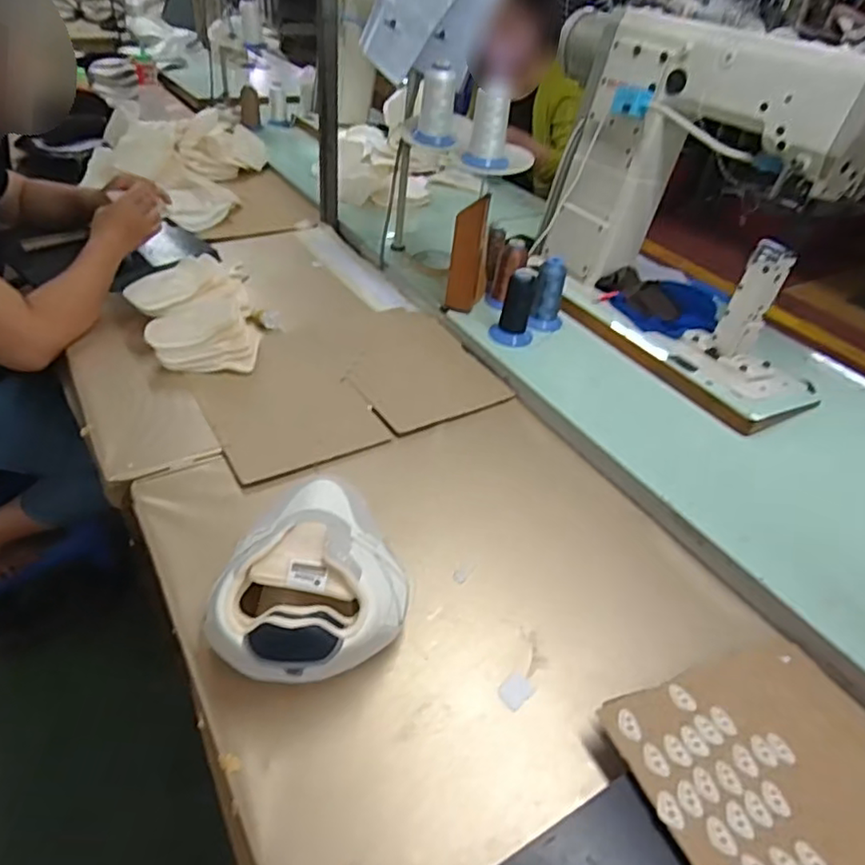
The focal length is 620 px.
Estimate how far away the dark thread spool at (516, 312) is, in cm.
97.9
